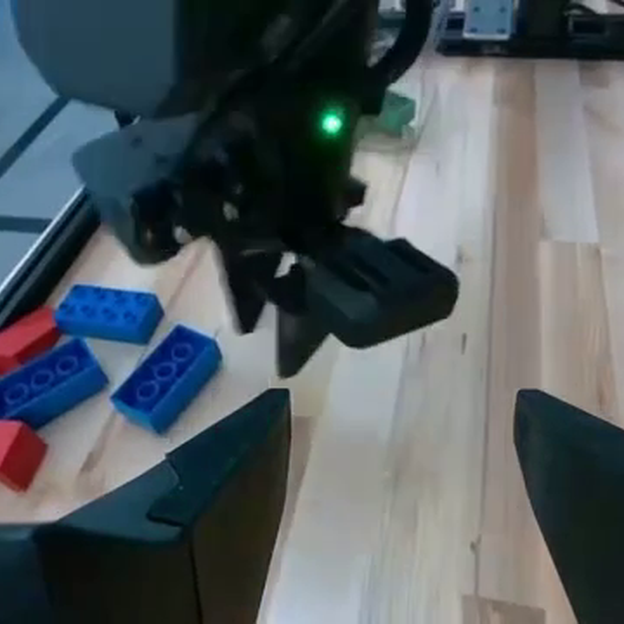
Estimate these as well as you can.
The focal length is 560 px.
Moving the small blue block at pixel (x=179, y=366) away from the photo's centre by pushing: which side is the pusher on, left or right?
Right
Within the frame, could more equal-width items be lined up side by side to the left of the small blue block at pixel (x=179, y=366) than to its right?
No
